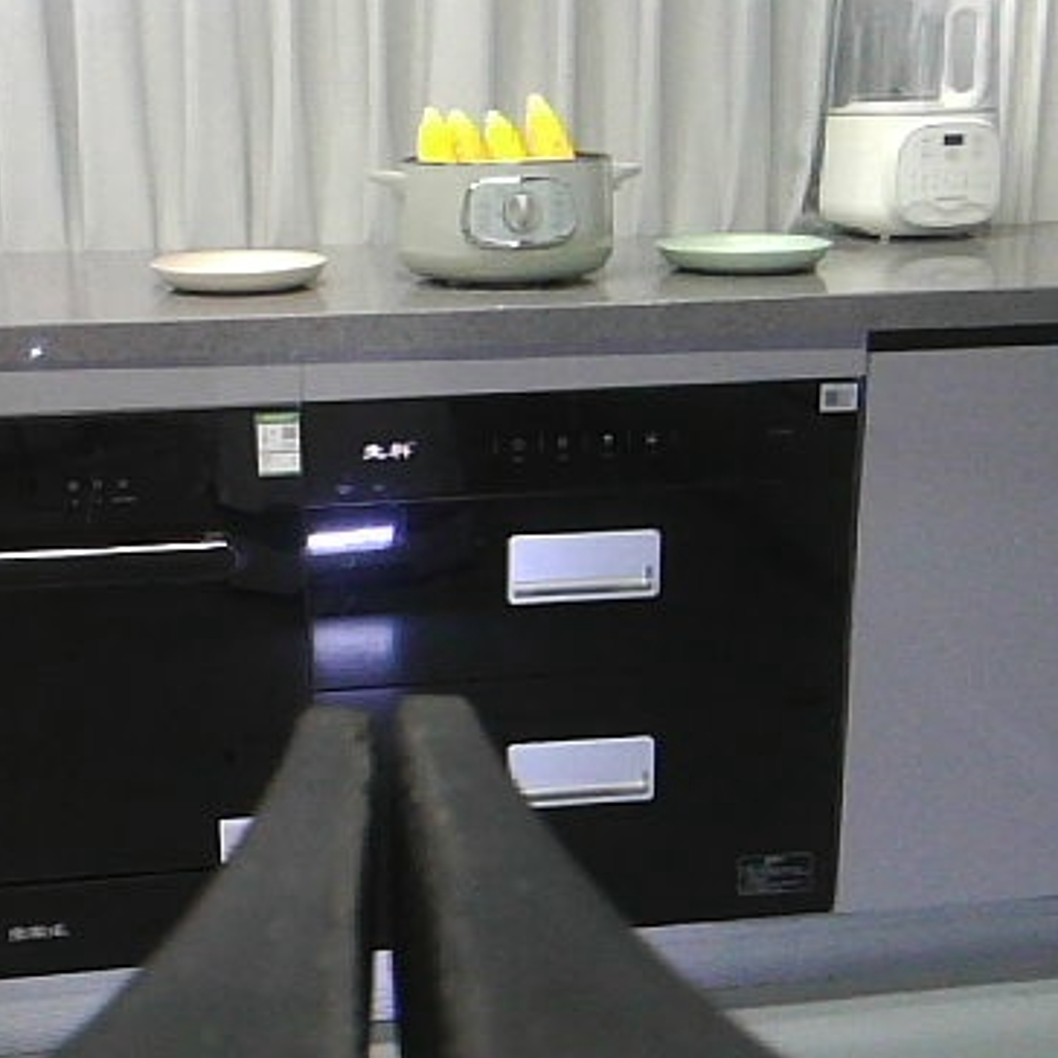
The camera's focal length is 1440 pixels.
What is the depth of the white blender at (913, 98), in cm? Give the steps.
Actual span ≈ 21.3 cm
Edge pixels: (829, 98), (995, 98)
Span in pixels = 995 − 829 = 166 px
Depth = focal length × actual span ÷ span in pixels = 1440 × 21.3 ÷ 166 = 184.8 cm
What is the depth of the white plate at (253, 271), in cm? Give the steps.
Actual span ≈ 17.5 cm
Edge pixels: (155, 271), (318, 271)
Span in pixels = 318 − 155 = 163 px
Depth = focal length × actual span ÷ span in pixels = 1440 × 17.5 ÷ 163 = 154.6 cm
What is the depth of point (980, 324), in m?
1.487
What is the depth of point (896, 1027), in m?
1.620
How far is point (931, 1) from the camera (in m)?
1.900
